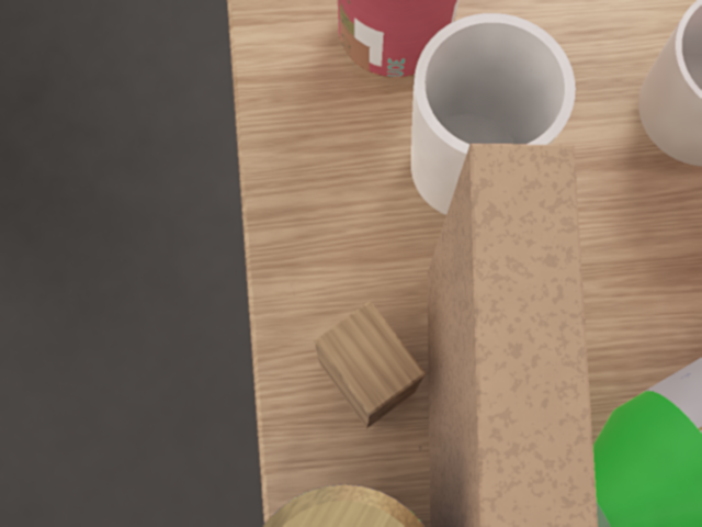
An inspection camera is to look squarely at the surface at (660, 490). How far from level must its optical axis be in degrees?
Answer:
approximately 62°
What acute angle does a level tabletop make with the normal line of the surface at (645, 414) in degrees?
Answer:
approximately 39°
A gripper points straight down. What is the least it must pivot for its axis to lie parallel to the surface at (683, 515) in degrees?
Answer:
approximately 44°
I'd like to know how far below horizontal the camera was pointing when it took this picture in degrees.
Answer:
approximately 75°
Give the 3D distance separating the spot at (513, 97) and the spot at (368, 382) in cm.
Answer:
approximately 13.9 centimetres
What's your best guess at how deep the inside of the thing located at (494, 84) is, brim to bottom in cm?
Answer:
approximately 7.2 centimetres
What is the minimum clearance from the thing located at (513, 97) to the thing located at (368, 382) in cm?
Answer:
approximately 5.9 centimetres
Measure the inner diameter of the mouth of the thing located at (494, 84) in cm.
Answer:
approximately 5.1 centimetres
